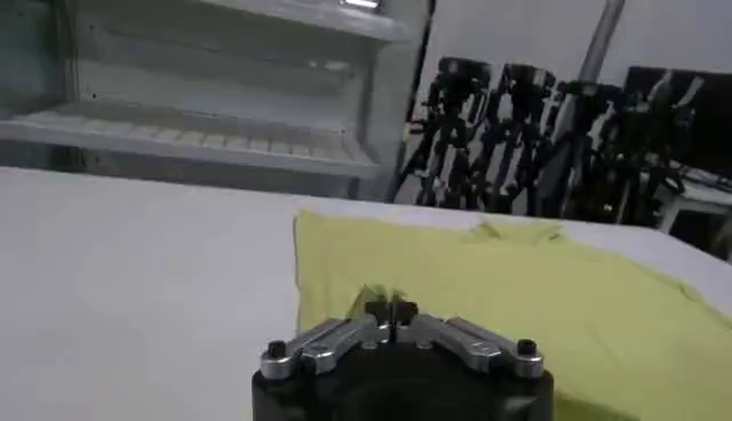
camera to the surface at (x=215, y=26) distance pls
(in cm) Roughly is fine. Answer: That's 118 cm.
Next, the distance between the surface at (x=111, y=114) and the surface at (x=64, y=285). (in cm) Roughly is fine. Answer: Close to 96 cm.
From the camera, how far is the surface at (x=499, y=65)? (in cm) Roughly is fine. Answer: 164 cm, roughly.
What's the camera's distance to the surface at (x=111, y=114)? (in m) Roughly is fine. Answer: The camera is 1.07 m from the surface at (x=111, y=114).
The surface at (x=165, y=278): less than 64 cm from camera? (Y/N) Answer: Y.
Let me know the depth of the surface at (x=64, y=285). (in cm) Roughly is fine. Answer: 31 cm, roughly.
